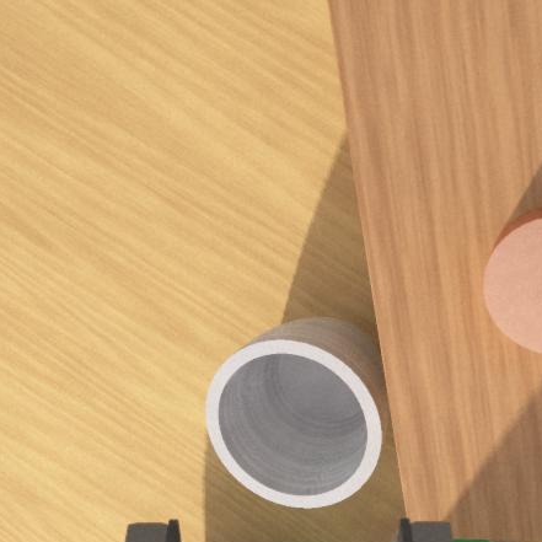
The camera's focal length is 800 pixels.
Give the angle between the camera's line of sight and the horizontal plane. 65°
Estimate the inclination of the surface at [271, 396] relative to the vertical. 15°
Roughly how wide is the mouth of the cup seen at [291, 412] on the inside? 54 millimetres
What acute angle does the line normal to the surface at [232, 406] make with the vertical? 85°
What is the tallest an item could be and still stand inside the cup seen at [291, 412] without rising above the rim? 45 millimetres
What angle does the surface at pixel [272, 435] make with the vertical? 10°
